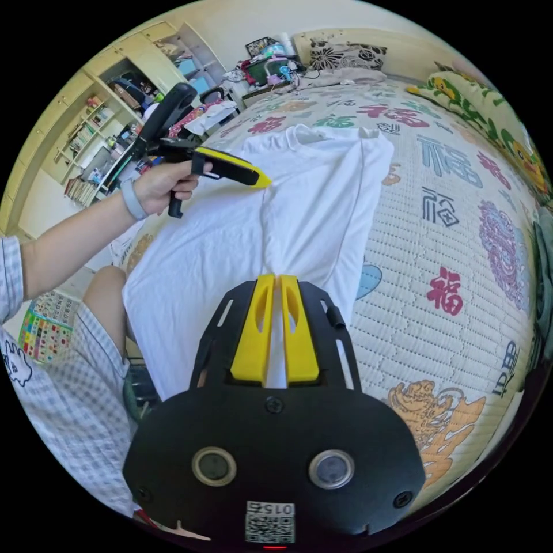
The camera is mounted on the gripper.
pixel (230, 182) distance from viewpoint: 12 inches
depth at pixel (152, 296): 11 inches
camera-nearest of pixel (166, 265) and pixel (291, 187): pixel (291, 187)
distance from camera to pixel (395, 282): 5 inches
